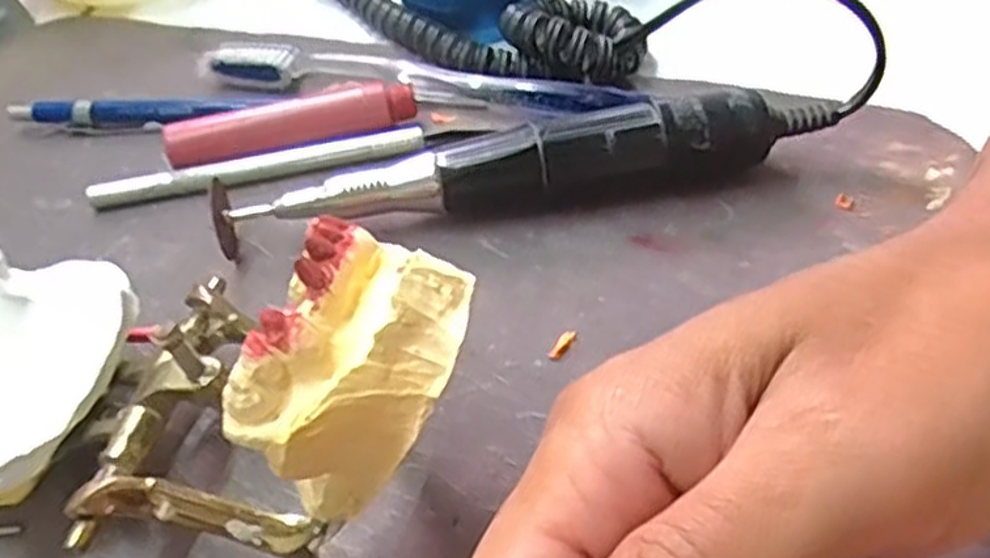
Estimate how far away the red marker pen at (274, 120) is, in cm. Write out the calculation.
Edge pixels: (164, 149), (415, 99)
Real size parallel to the image plane ~ 9.0 cm
Size in pixels = sqrt((415 - 164)**2 + (149 - 99)**2) = 256 px
Focal length ~ 870 px
Depth = focal length * real size / size in pixels = 870 * 9.0 / 256 = 30.6 cm
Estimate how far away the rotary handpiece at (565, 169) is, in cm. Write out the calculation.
Edge pixels: (213, 221), (837, 109)
Real size parallel to the image plane ~ 20.0 cm
Size in pixels = sqrt((837 - 213)**2 + (221 - 109)**2) = 634 px
Depth = focal length * real size / size in pixels = 870 * 20.0 / 634 = 27.4 cm
